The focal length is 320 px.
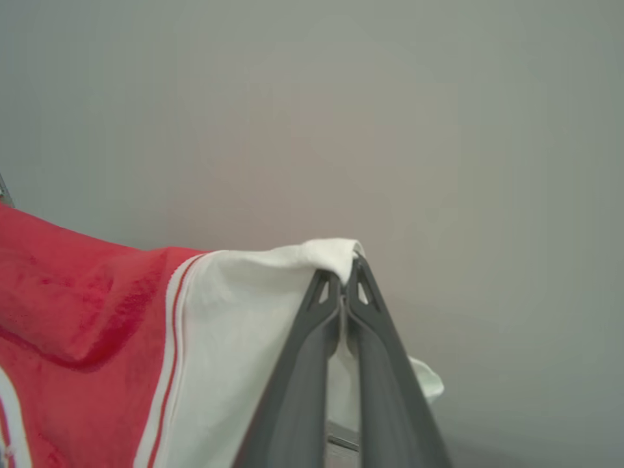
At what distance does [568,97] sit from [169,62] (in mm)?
390

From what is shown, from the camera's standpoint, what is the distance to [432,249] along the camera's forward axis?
1.130ft

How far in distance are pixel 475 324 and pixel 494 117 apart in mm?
236

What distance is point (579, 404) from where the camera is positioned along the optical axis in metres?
0.369

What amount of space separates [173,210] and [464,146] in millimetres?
379

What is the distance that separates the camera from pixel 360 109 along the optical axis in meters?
0.306

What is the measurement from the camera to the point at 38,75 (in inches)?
17.15

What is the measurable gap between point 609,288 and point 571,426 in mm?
224

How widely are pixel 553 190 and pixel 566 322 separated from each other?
15.6 cm

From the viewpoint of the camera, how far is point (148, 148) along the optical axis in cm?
42.4

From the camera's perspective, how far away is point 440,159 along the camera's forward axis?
0.984ft

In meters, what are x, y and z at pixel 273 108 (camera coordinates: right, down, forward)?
(-0.041, -0.131, 0.338)

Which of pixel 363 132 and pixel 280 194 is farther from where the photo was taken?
pixel 280 194

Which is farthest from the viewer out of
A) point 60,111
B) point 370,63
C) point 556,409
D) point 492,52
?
point 60,111

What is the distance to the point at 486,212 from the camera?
0.307 metres

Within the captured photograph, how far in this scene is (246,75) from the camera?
0.332 meters

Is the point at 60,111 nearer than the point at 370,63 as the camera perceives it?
No

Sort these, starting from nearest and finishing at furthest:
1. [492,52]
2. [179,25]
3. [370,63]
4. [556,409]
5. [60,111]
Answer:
[492,52] → [370,63] → [179,25] → [556,409] → [60,111]

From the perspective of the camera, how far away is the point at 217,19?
1.038ft

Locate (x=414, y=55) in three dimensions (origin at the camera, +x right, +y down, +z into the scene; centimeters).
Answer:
(8.8, -15.5, 26.9)

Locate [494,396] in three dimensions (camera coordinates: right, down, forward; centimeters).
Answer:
(24.4, 21.8, 40.8)

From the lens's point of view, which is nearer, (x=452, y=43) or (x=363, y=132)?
(x=452, y=43)

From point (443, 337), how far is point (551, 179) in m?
0.222
